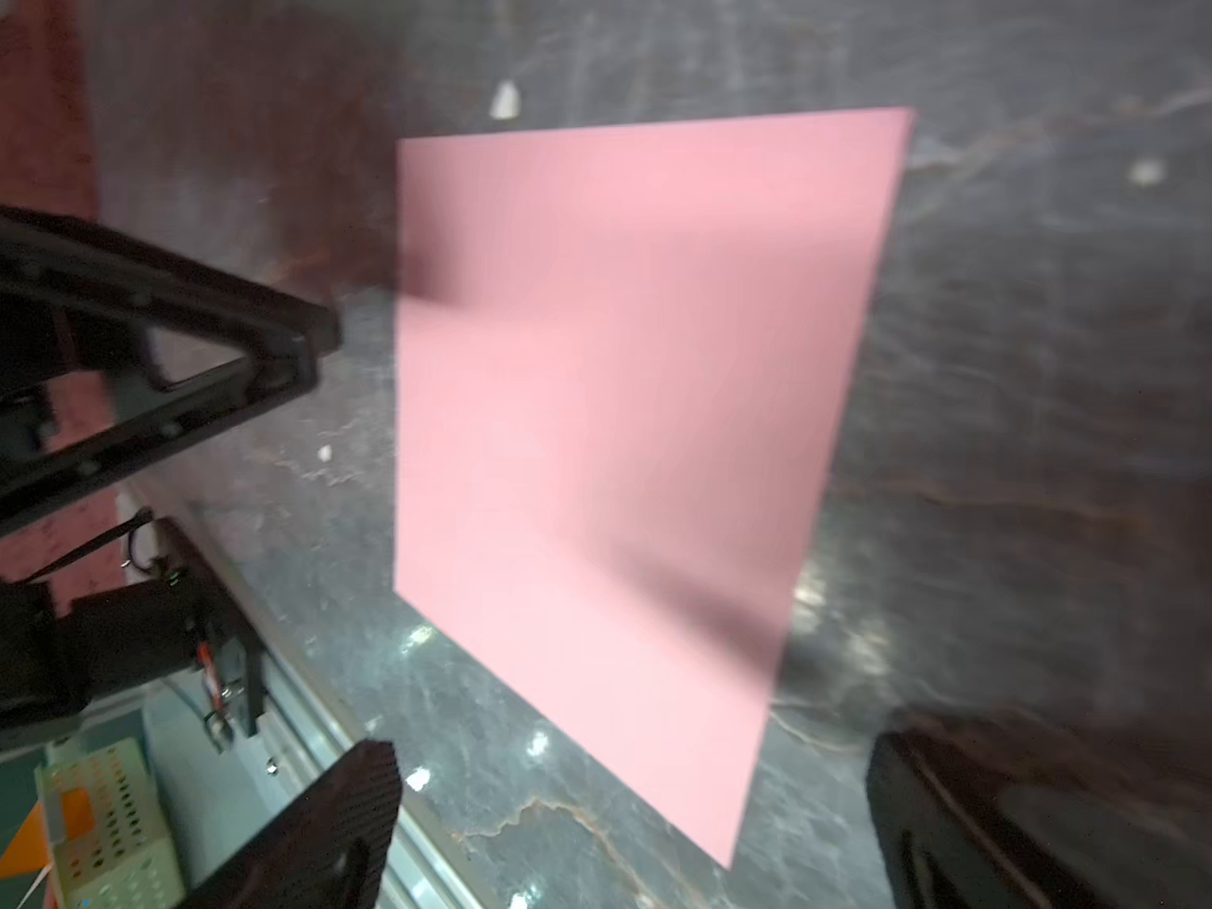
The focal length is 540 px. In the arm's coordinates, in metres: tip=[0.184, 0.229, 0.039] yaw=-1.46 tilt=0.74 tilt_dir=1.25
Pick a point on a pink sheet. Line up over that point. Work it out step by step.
Pink sheet: pixel (638, 272)
Going straight down, the gripper lands at: (717, 692)
Gap right in the picture ≈ -0.022 m
Gap up in the picture ≈ 0.085 m
Picture right, in the arm's axes = (cos(yaw), sin(yaw)) = (cos(-1.46), sin(-1.46)) = (0.111, -0.994)
Picture up, in the arm's axes = (-sin(yaw), cos(yaw)) = (0.994, 0.111)
Move = gap right × picture right + gap up × picture up = -0.022 × (0.111, -0.994) + 0.085 × (0.994, 0.111) = (0.082, 0.031) m
New position = tip + move = (0.184, 0.229) + (0.082, 0.031) = (0.266, 0.260) m
Length of the move = √(0.082² + 0.031²) = 0.088 m
Lined up already (within 0.02 m)? 0.088 ≥ 0.02, so no
